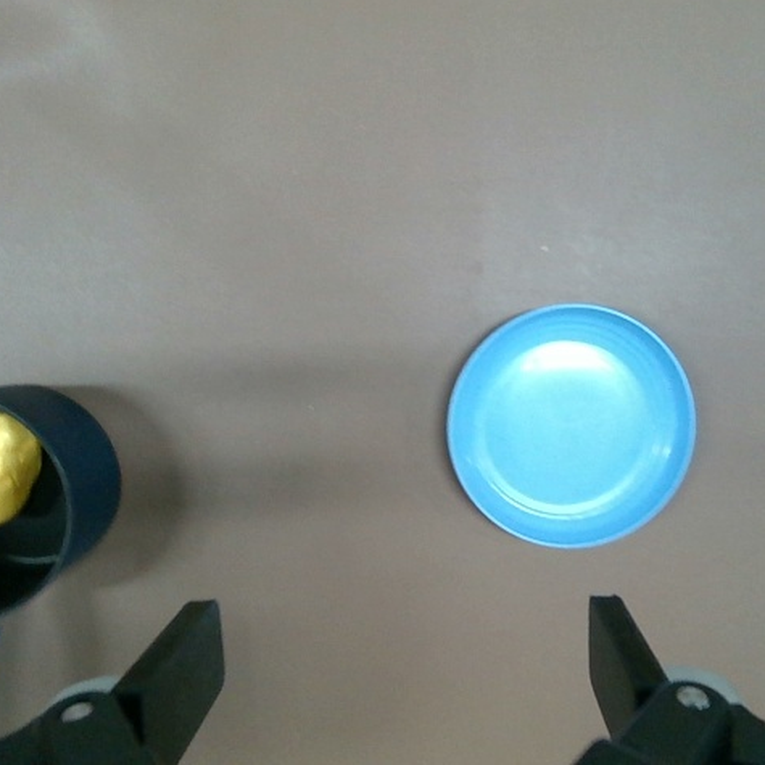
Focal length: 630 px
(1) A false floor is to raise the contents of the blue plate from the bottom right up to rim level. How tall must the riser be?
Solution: 0.015 m
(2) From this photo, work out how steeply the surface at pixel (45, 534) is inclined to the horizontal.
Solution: 3 deg
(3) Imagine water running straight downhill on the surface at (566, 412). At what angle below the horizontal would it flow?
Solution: 1 deg
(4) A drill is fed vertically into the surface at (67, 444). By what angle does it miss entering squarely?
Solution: 86 deg
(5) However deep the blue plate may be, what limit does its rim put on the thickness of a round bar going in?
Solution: 0.185 m
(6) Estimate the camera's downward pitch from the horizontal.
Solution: 82 deg
